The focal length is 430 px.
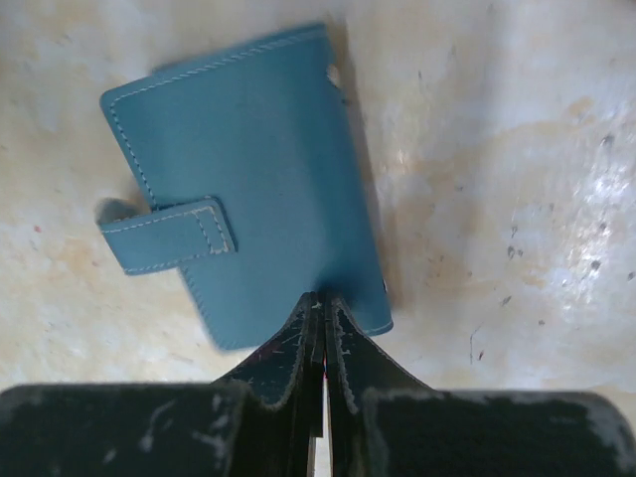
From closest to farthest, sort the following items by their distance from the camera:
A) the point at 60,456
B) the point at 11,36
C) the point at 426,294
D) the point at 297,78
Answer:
the point at 60,456
the point at 297,78
the point at 426,294
the point at 11,36

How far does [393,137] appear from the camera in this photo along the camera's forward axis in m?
0.14

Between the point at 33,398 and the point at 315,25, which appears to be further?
the point at 315,25

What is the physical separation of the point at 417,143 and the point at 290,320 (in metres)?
0.07

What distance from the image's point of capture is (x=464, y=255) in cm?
14.3

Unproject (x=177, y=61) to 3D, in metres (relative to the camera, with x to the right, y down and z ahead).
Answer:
(-0.052, -0.066, 0.161)

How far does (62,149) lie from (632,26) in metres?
0.22

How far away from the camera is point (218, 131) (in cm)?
13.9

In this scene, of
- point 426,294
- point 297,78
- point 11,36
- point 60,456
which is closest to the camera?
point 60,456

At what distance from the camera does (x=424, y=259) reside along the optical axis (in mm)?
149

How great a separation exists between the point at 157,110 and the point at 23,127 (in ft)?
0.35

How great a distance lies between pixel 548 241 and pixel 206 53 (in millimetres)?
133

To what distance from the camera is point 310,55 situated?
12.8 centimetres

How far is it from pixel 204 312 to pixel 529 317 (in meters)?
0.12

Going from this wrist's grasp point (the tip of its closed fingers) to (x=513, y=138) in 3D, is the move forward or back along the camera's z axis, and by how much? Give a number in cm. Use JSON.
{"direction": "back", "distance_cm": 2.2}

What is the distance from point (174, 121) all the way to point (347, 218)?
64 mm

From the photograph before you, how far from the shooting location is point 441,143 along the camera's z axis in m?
0.14

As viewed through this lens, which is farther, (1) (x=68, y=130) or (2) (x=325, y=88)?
(1) (x=68, y=130)

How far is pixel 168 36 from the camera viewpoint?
160 millimetres

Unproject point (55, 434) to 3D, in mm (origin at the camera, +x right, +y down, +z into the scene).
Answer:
(-19, 14, 32)

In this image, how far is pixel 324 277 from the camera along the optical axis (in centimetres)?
15.2

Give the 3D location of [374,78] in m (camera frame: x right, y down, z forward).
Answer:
(0.018, -0.051, 0.137)

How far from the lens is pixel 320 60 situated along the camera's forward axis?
5.06 inches

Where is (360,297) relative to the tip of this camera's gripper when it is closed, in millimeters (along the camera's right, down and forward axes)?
(13, 0, 4)

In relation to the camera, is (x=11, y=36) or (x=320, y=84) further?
(x=11, y=36)

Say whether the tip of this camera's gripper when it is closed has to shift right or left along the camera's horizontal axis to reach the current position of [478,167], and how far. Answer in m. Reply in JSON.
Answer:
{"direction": "right", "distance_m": 0.048}

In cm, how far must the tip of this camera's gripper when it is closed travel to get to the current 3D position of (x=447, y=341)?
4.9
